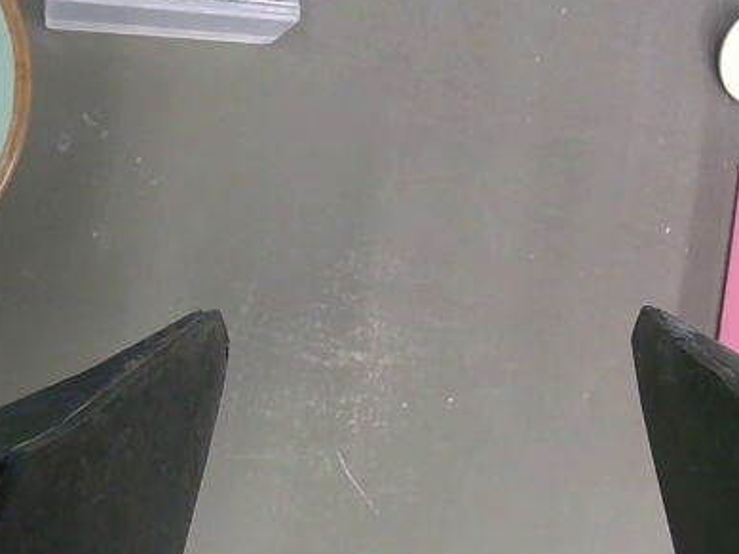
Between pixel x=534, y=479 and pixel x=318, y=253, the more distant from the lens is pixel x=534, y=479.
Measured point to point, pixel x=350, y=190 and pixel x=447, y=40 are 0.077 m apart.
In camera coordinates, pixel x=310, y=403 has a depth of 0.285 m.
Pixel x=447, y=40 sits 0.302 m from the camera.
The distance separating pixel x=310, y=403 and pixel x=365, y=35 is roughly 0.144 m.
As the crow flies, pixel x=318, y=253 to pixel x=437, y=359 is 0.068 m.
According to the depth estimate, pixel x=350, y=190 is 0.287 m from the camera.
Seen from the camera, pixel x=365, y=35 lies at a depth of 0.287 m.
